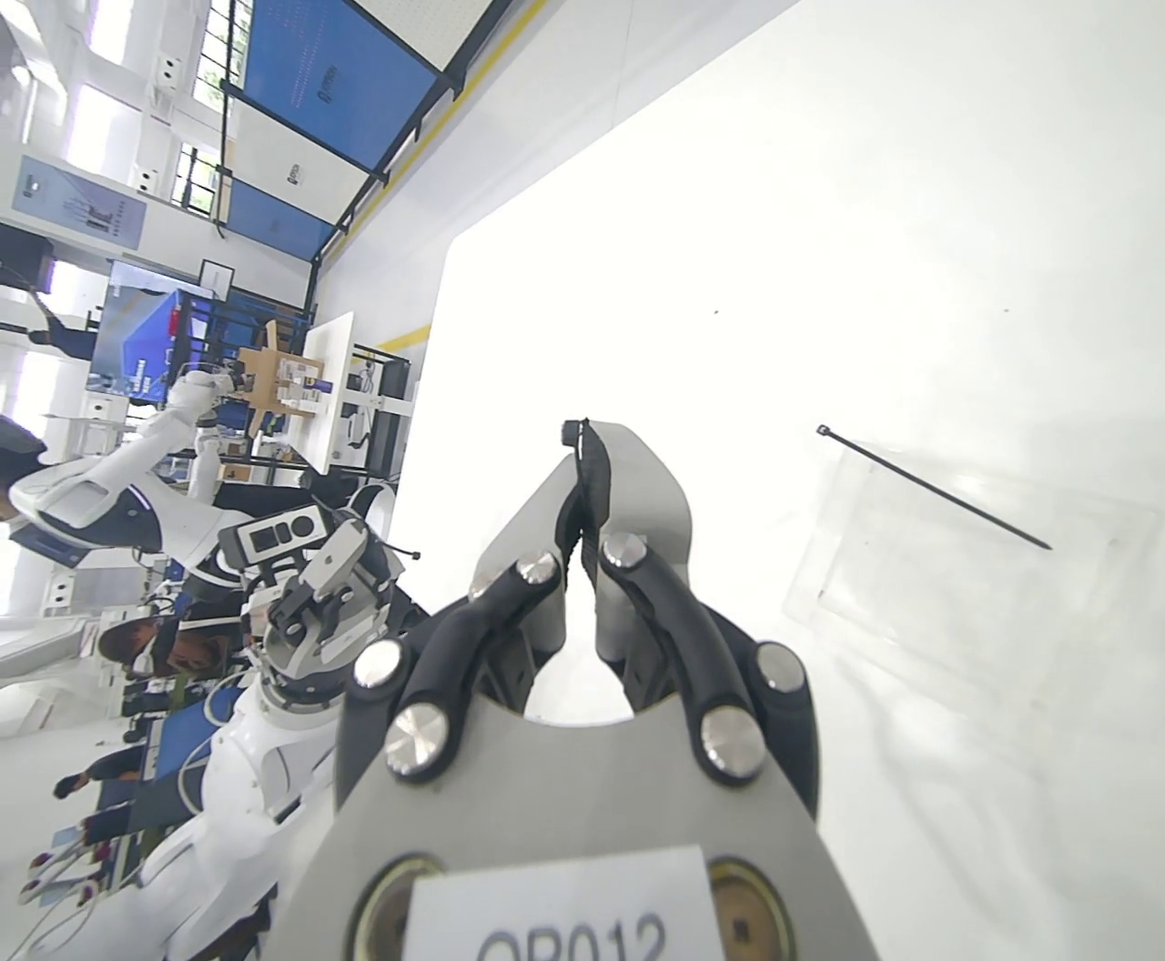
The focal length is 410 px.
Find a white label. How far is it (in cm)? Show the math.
Location: (644, 905)
Endpoints: (410, 903), (712, 903)
Apparent size = 712 - 410 = 302 px
Physical size ≈ 3.3 cm
Distance from the camera = focal length * physical size / apparent size = 410 * 3.3 / 302 = 4.5 cm
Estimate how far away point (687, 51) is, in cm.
126.3
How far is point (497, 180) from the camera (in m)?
2.042
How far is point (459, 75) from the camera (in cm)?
241.1
